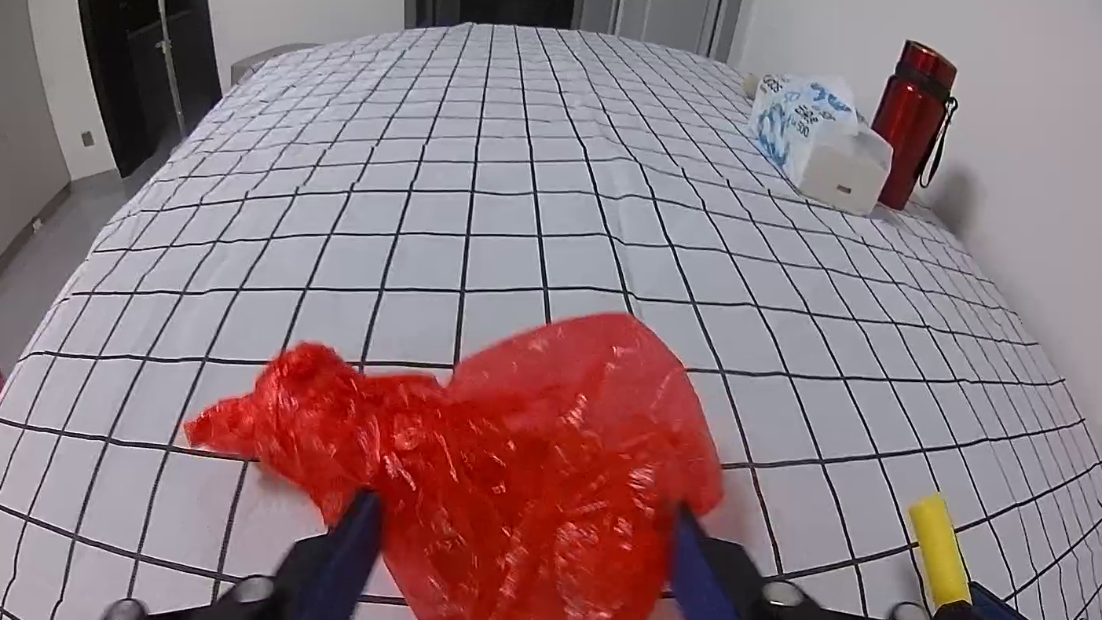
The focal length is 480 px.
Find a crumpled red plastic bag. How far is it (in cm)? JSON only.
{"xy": [519, 475], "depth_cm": 10.4}
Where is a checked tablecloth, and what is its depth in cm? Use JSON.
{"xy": [519, 177], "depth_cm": 30.0}
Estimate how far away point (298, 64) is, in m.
0.519
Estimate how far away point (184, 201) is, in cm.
27.2
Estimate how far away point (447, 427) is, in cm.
11.1
